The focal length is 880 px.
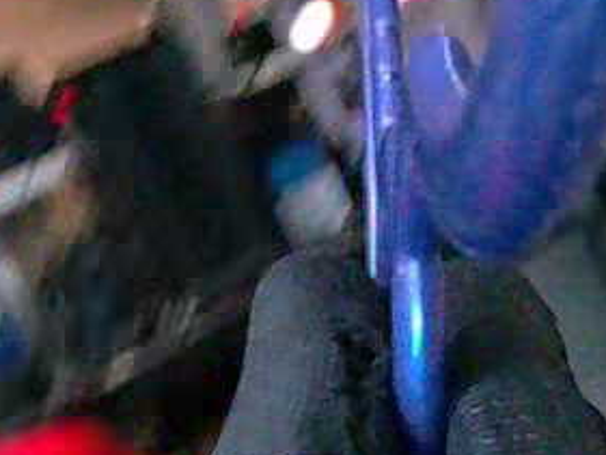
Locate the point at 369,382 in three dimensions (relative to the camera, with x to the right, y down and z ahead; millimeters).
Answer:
(5, 12, 69)

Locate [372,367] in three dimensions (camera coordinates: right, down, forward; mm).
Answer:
(6, 11, 70)

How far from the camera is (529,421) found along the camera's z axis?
0.065m

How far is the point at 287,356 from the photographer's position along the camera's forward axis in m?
0.072

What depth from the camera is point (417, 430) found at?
0.068m

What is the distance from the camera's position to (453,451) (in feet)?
0.214

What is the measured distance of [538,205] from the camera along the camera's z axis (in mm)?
62

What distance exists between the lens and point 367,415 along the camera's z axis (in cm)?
6.5

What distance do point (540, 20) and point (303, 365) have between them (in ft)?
0.106

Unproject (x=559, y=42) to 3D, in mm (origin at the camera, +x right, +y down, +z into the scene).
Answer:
(16, -12, 55)

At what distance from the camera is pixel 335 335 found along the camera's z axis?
0.241 ft

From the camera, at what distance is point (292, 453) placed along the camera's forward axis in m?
0.063

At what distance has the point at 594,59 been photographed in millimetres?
55
